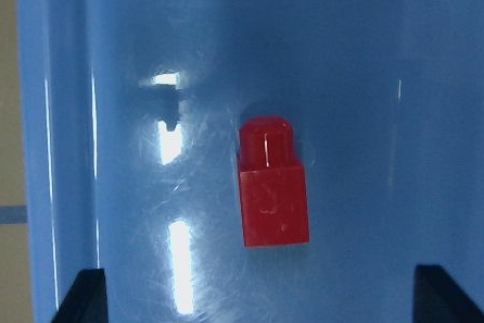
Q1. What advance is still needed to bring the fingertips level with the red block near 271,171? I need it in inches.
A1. 3.0 inches or so.

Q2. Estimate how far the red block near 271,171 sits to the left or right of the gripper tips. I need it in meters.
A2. Roughly 0.012 meters to the right for the red block near 271,171.

